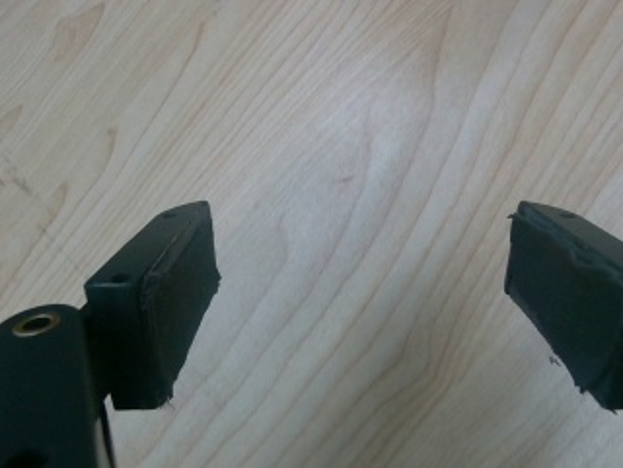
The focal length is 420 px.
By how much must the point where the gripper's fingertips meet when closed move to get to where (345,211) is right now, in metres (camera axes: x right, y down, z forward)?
(-0.002, -0.010, 0.047)

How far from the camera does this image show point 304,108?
0.571ft

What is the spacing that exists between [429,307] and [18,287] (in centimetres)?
17.5

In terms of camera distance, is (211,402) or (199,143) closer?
(211,402)

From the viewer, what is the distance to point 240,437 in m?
0.147

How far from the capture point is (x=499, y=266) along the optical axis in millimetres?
138

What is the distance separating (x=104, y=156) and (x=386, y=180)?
13.0 cm

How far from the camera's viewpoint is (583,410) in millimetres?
122

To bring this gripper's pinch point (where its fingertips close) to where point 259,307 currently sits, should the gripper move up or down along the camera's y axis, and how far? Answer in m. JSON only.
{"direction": "down", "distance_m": 0.025}

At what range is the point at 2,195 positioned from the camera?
0.680 feet

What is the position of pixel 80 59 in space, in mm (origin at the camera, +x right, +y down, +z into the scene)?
(-116, -88, 217)

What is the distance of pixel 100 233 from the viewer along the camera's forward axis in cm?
18.6

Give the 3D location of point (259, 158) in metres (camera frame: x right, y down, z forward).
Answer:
(-0.021, -0.031, 0.174)

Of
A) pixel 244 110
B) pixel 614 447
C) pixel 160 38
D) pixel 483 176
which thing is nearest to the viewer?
pixel 614 447

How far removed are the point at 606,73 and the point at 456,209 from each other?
0.238 ft

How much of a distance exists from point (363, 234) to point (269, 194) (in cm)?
4.1

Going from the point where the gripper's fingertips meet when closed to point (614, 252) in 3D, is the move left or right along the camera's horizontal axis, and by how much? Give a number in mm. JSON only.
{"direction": "right", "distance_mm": 38}

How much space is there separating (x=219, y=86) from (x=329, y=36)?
53mm

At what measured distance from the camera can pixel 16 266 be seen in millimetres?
194

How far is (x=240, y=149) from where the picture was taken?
177 mm

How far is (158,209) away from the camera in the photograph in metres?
0.181

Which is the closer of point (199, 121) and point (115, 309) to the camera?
point (115, 309)

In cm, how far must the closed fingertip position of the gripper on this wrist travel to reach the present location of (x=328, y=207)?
5.1

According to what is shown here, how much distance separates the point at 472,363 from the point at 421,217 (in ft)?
0.170

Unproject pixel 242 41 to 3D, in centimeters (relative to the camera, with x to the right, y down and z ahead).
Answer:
(-3.1, -8.7, 19.2)

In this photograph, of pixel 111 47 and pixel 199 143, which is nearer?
pixel 199 143

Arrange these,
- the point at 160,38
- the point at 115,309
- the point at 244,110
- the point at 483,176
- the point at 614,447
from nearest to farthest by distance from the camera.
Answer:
the point at 115,309
the point at 614,447
the point at 483,176
the point at 244,110
the point at 160,38
